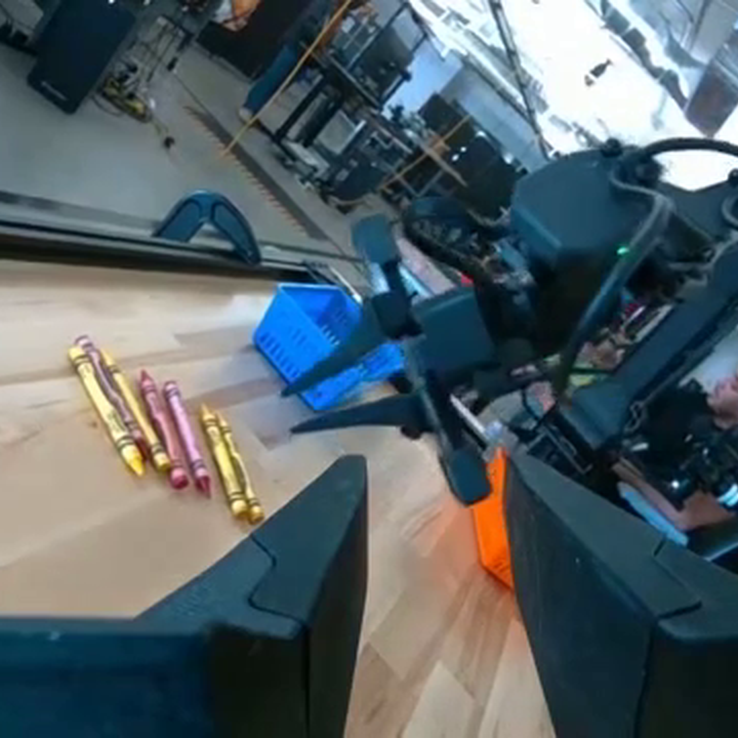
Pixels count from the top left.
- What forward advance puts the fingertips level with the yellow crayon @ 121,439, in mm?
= 224
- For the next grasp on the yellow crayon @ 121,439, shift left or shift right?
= left
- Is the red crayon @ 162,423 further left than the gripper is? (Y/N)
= Y
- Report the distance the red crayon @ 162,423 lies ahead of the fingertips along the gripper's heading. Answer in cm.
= 25.9
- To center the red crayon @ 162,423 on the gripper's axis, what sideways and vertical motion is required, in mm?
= left 141, down 104
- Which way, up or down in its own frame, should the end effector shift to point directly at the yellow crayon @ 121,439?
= down
